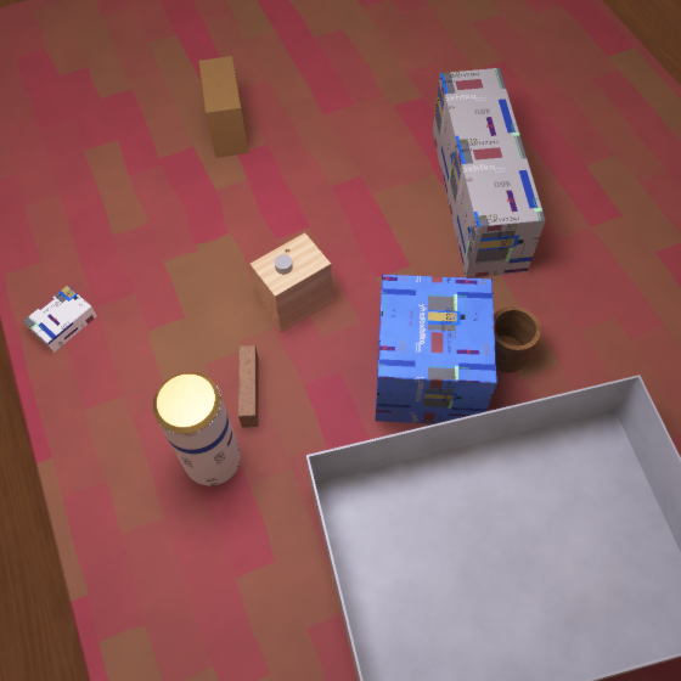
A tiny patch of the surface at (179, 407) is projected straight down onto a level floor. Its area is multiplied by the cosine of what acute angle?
0°.
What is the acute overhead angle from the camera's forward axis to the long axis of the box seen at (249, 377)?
2°.
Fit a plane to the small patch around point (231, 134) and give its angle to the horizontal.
90°.
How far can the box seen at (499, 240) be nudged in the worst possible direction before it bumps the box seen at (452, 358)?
6.3 cm.
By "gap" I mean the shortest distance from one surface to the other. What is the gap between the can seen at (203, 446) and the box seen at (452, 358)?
13.0 cm.
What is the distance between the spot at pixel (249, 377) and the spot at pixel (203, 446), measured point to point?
12.1 cm.
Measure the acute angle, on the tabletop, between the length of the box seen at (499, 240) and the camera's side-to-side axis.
84°.
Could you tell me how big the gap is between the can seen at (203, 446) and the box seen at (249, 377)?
1.4 cm.
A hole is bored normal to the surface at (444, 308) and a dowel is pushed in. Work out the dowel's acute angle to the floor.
90°.
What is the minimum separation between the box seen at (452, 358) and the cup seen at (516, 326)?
0.4 cm.
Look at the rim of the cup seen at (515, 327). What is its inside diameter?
3.9 cm.
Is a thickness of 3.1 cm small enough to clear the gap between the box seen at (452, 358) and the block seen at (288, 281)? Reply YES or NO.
YES.
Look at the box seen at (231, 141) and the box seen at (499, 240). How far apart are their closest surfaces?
21.9 cm.
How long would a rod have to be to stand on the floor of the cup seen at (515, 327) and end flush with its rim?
4.8 cm.
